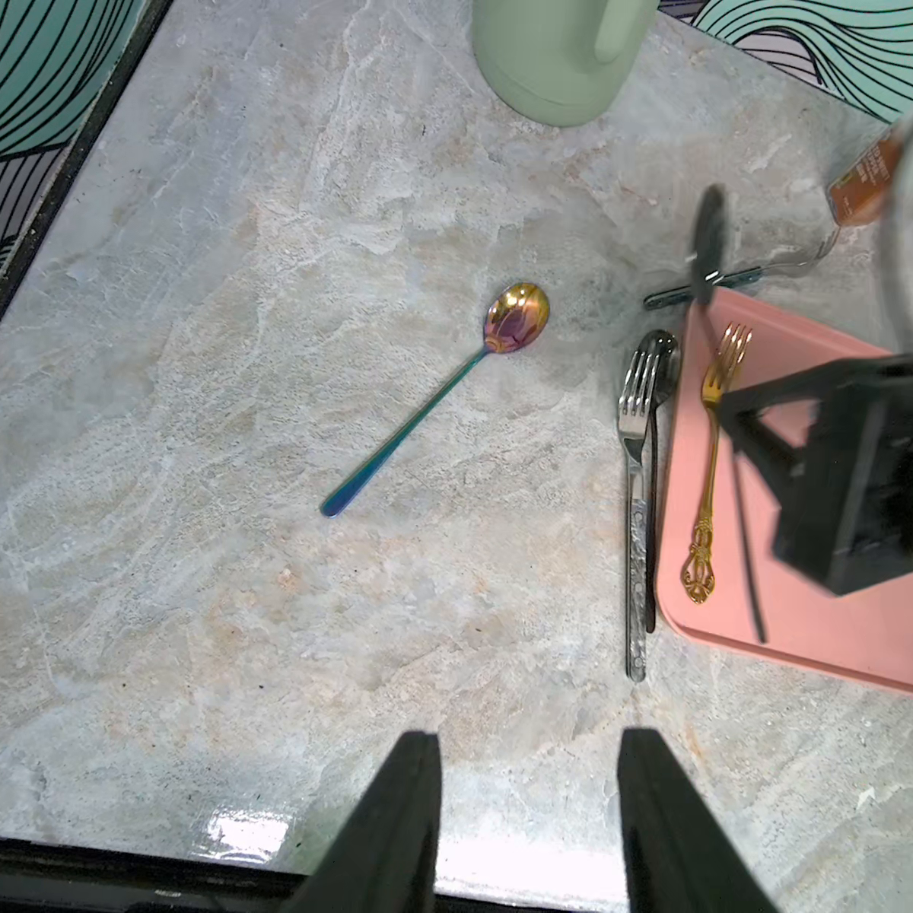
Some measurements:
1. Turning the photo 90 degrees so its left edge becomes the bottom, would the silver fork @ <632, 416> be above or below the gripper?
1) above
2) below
1
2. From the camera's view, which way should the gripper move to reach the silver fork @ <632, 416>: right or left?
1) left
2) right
2
